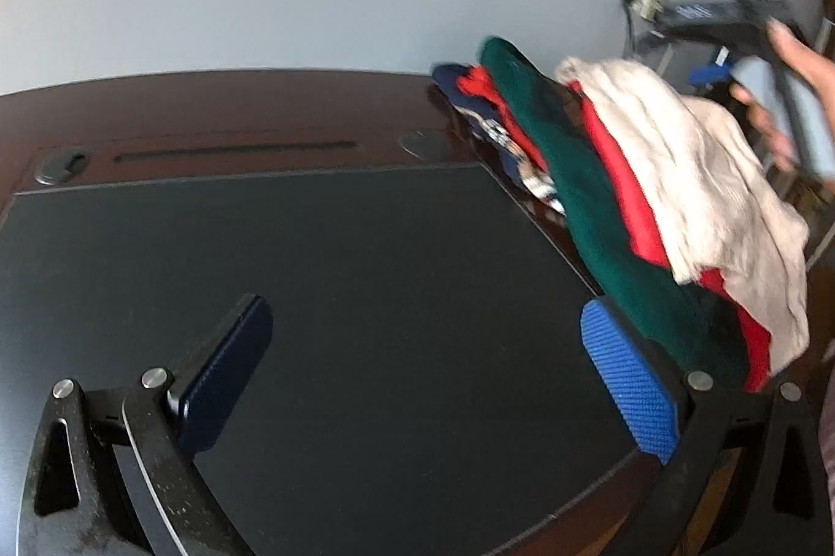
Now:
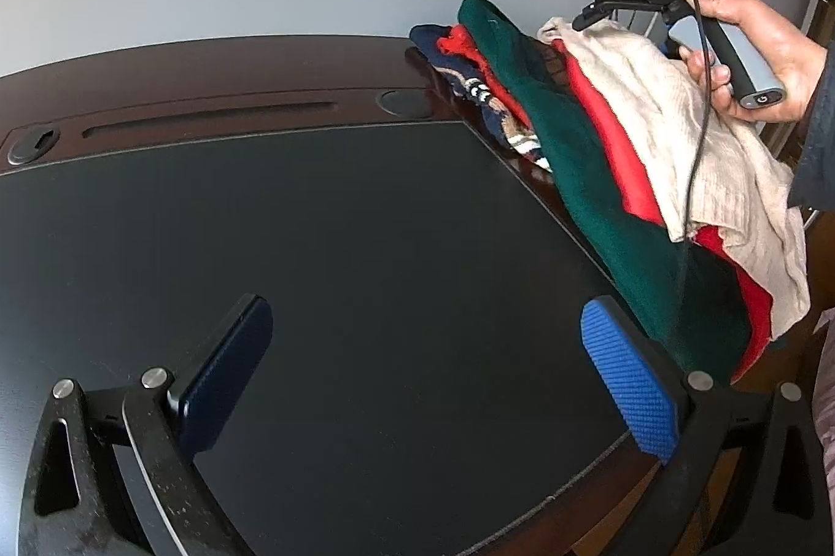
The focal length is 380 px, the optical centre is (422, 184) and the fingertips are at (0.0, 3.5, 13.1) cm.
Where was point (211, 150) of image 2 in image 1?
[240, 184]
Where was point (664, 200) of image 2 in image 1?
[671, 245]
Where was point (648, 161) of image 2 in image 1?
[656, 206]
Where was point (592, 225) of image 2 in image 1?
[600, 266]
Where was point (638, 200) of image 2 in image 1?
[646, 243]
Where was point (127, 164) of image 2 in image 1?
[158, 194]
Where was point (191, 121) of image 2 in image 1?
[222, 155]
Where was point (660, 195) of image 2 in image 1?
[667, 239]
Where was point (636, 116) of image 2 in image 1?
[646, 162]
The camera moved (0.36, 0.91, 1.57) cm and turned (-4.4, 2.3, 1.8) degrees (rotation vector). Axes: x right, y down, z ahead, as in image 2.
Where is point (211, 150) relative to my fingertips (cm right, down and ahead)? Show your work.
Match in image 1: (240, 184)
Lens distortion: too large to triangulate
Estimated depth: about 22.3 cm
Right of the camera: about -14.0 cm
Down from the camera: about -2.3 cm
From the fingertips = (right, down, depth) - fingertips = (-14.0, -2.3, 22.3) - (0.0, 3.5, 13.1) = (-14.0, -5.8, 9.2) cm
Would the fingertips close on that exact spot? no
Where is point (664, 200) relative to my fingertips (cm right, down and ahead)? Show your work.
Match in image 1: (671, 245)
Lens distortion: too large to triangulate
Estimated depth: about 25.0 cm
Right of the camera: about 18.6 cm
Down from the camera: about 1.3 cm
From the fingertips = (right, down, depth) - fingertips = (18.6, 1.3, 25.0) - (0.0, 3.5, 13.1) = (18.6, -2.2, 11.9) cm
Would the fingertips close on that exact spot? no
